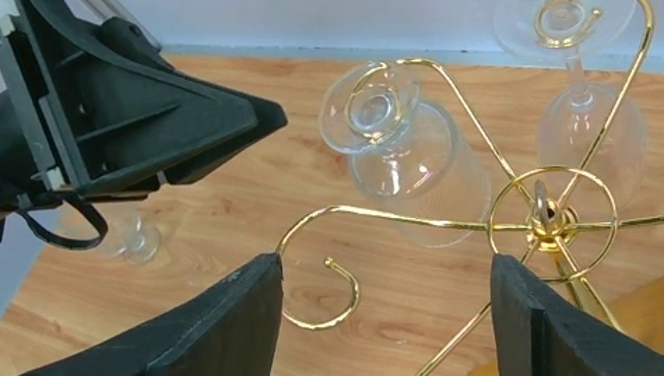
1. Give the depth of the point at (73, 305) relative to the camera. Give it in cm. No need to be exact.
82 cm
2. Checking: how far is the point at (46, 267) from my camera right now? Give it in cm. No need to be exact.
88 cm
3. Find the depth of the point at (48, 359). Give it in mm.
796 mm
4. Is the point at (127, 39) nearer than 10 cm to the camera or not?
no
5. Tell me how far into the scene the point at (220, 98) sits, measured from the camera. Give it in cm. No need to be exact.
28 cm
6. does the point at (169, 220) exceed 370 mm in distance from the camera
yes
